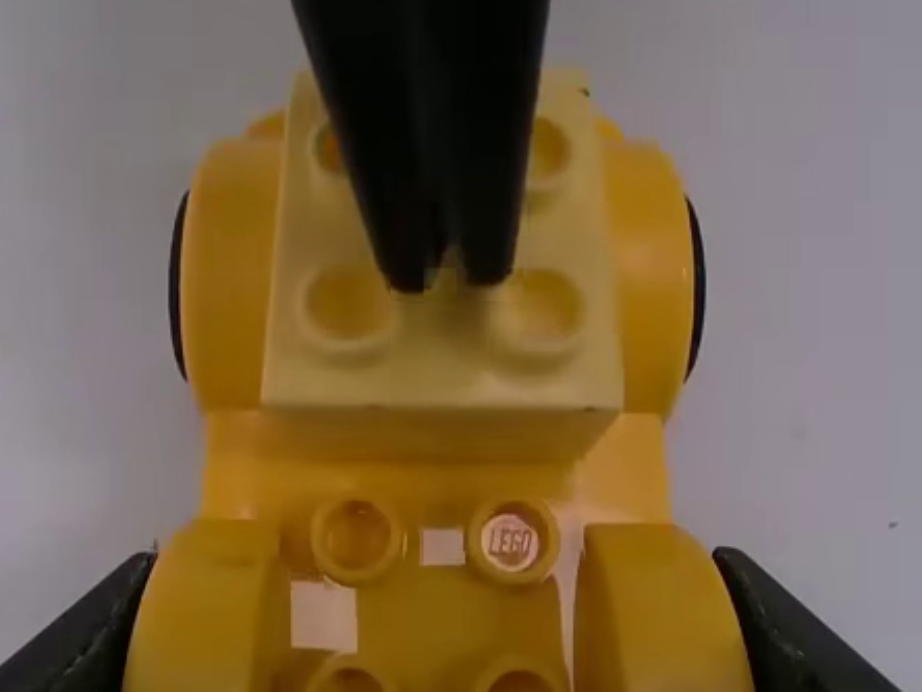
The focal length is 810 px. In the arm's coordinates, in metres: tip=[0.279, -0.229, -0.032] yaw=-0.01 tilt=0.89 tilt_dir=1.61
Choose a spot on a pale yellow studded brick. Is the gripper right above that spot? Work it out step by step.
Pale yellow studded brick: pixel (443, 352)
Spot straight below the gripper: (412, 603)
Error right in the image ≈ 0.006 m
Error up in the image ≈ 0.020 m
Image right, in the arm's axes = (cos(yaw), sin(yaw)) = (cos(-0.01), sin(-0.01)) = (1.000, -0.010)
Image up, in the arm's axes = (-sin(yaw), cos(yaw)) = (0.010, 1.000)
Move = error right · image right + error up · image up = 0.006 · (1.000, -0.010) + 0.020 · (0.010, 1.000) = (0.006, 0.020) m
Target = tip + move = (0.279, -0.229) + (0.006, 0.020) = (0.285, -0.209) m
Length of the move = √(0.006² + 0.020²) = 0.021 m
Lined up (within 0.02 m)? 0.021 ≥ 0.02, so no
